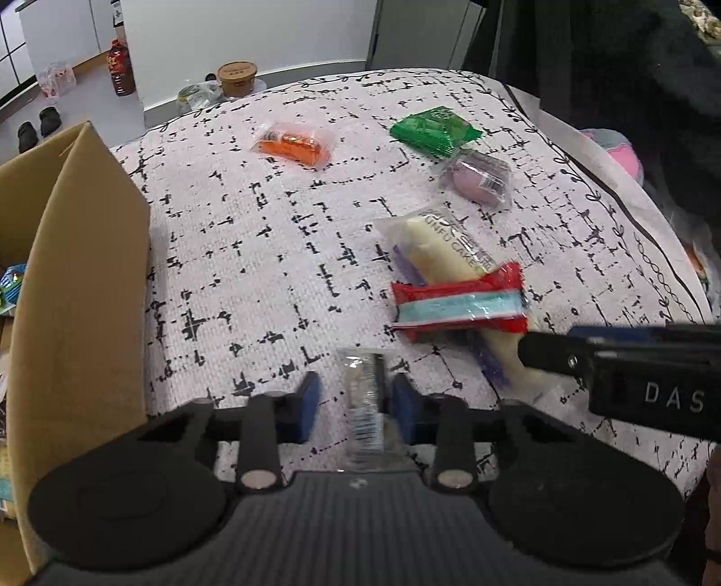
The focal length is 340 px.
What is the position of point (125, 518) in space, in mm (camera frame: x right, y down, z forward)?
(-41, 39, 39)

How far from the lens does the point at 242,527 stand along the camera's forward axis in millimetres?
45

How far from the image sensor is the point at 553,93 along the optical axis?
0.834 ft

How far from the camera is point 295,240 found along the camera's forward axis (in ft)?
0.647

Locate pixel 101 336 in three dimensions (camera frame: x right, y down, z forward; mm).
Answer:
(-104, 14, 107)

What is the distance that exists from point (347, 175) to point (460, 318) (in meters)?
0.133

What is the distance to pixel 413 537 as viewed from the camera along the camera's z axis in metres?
0.044

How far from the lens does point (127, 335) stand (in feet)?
0.418

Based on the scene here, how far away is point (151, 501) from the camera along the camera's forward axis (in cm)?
4.5

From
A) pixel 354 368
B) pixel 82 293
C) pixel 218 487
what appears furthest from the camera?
pixel 354 368

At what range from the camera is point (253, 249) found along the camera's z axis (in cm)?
19.4

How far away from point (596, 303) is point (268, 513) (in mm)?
228

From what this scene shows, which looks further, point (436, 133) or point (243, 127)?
point (243, 127)

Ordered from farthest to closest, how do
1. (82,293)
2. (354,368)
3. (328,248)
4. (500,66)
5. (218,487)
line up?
(500,66) → (328,248) → (354,368) → (82,293) → (218,487)

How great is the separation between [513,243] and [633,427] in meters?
0.152

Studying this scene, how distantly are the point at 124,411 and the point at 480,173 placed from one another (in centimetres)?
23.7

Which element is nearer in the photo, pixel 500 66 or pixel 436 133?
pixel 436 133

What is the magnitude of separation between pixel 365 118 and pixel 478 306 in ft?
0.629

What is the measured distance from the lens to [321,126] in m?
0.241

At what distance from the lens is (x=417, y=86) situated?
28.5 cm

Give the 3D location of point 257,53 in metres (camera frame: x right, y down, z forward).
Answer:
(-0.365, -0.904, 0.937)

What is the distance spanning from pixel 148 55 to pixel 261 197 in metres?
1.113

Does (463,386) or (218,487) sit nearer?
(218,487)
